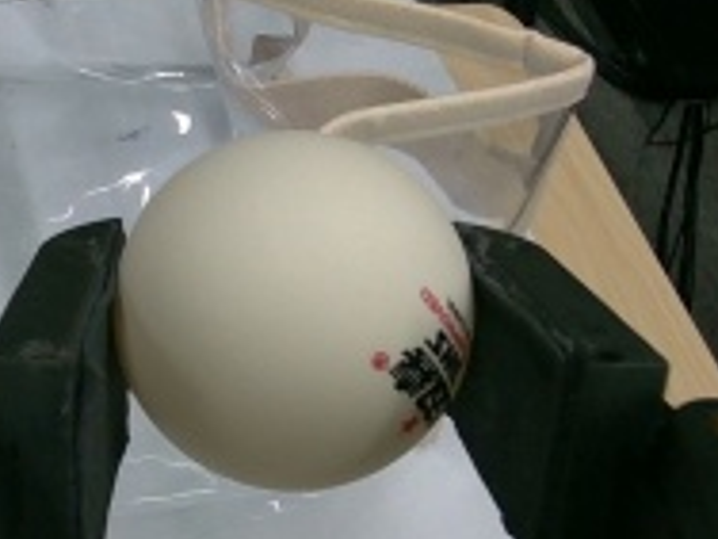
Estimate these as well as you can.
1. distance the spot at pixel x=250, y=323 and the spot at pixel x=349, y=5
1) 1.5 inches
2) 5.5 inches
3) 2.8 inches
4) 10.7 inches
2
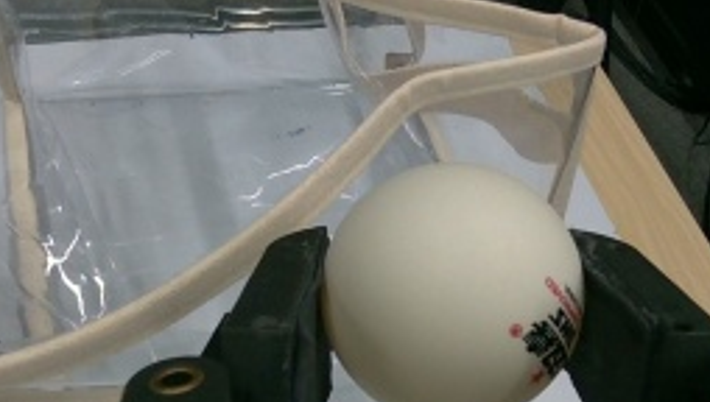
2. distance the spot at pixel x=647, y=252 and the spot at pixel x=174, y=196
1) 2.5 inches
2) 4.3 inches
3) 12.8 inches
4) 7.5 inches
3
